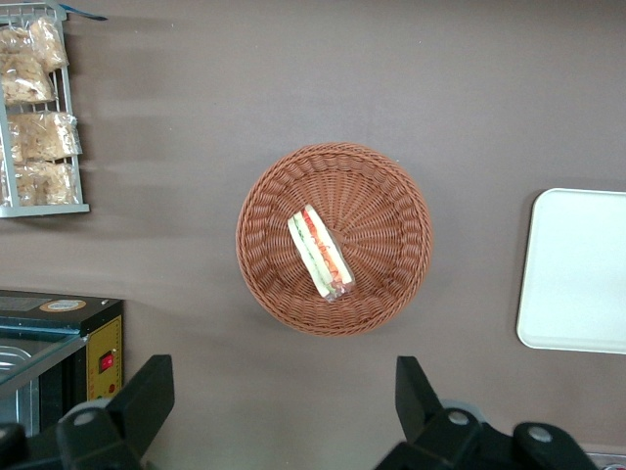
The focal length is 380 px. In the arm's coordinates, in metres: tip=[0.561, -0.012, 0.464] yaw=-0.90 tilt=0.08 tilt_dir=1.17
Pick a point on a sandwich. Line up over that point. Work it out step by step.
Sandwich: pixel (321, 253)
Where the gripper would land: (315, 251)
Error right in the picture ≈ 0.009 m
Error up in the picture ≈ -0.002 m
Picture right, in the arm's axes = (cos(yaw), sin(yaw)) = (cos(-0.90), sin(-0.90)) = (0.622, -0.783)
Picture up, in the arm's axes = (-sin(yaw), cos(yaw)) = (0.783, 0.622)
Move = error right × picture right + error up × picture up = 0.009 × (0.622, -0.783) + (-0.002) × (0.783, 0.622) = (0.004, -0.008) m
Target = tip + move = (0.561, -0.012) + (0.004, -0.008) = (0.565, -0.020) m
Length of the move = √(0.004² + (-0.008)²) = 0.009 m
Lined up before the move (within 0.02 m)? 0.009 < 0.02, so yes
